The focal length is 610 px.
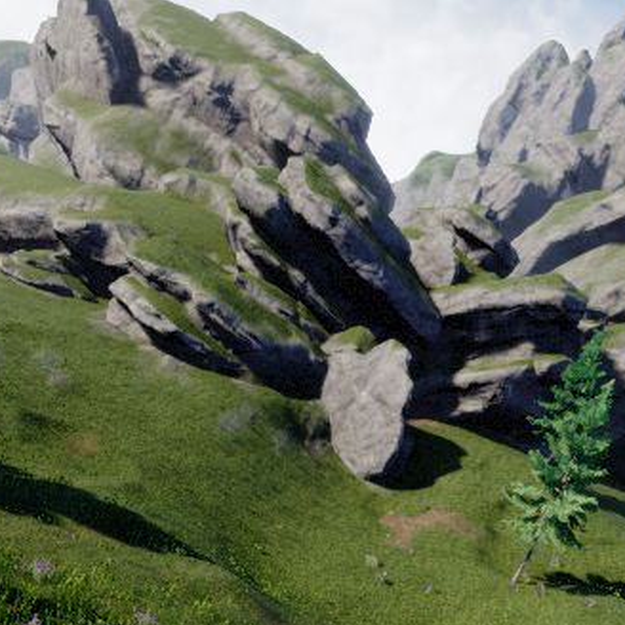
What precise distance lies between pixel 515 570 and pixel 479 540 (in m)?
2.91

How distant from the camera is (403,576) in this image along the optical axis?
28.4 m

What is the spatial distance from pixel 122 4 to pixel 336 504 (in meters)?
68.2

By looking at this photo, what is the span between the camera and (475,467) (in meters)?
40.2

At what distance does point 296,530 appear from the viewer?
30.3 m

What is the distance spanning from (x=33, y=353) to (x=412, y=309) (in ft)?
82.0

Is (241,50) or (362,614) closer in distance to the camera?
(362,614)

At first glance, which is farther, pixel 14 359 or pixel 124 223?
pixel 124 223

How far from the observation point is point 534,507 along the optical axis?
28.3 m

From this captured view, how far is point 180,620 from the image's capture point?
1640 cm

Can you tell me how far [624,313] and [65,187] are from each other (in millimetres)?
52220

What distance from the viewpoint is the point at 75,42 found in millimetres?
72829

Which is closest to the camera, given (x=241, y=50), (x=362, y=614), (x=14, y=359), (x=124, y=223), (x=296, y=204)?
(x=362, y=614)

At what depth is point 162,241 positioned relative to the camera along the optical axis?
4443 centimetres

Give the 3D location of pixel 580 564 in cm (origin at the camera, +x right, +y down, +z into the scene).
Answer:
(1516, 1427, 3162)

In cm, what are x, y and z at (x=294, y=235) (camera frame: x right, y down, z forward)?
(-111, -535, 4598)

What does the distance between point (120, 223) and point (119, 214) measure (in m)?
1.40

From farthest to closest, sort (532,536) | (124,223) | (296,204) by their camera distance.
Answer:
1. (124,223)
2. (296,204)
3. (532,536)

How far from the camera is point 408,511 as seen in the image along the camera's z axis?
35413mm

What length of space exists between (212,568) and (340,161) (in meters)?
52.4

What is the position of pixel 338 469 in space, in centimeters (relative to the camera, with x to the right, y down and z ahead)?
(172, 1020, 3820)

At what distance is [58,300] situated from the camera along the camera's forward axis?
143 ft

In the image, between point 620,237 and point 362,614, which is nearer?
point 362,614
